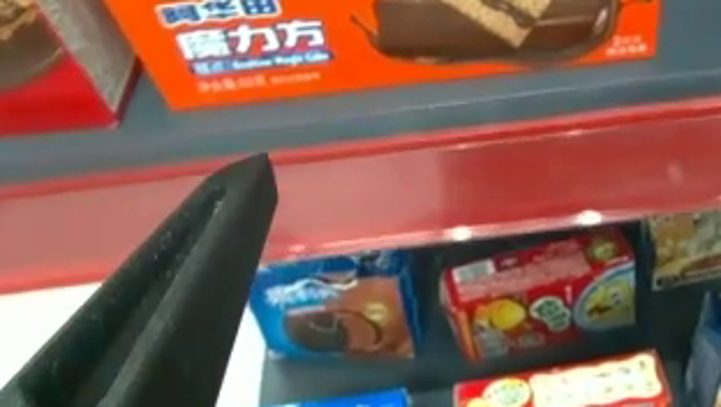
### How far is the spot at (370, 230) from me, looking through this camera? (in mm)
The distance between the lens and the spot at (370, 230) is 277 mm.

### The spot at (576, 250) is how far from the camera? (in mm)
The distance from the camera to the spot at (576, 250) is 573 mm.

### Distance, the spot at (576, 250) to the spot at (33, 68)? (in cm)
The distance from the spot at (576, 250) to the spot at (33, 68) is 41.0 cm.

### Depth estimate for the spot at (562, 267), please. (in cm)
Along the camera's viewing axis, the spot at (562, 267) is 56.9 cm out.

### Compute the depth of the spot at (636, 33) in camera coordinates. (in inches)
The spot at (636, 33) has a depth from the camera of 9.8 in.

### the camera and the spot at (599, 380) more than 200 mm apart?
Yes.

